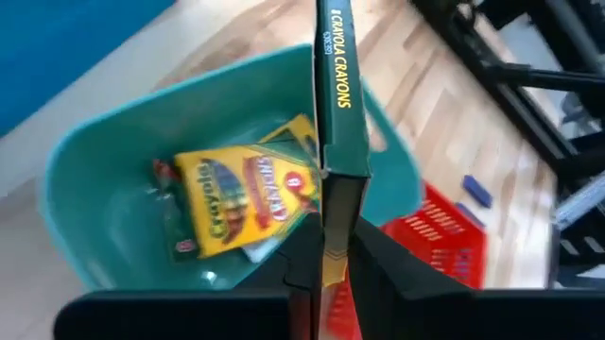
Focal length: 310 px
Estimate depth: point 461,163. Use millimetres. 385 mm
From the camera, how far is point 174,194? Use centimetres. 20.4 cm
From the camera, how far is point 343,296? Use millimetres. 238 mm
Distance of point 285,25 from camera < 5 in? No
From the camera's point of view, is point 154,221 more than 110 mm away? Yes
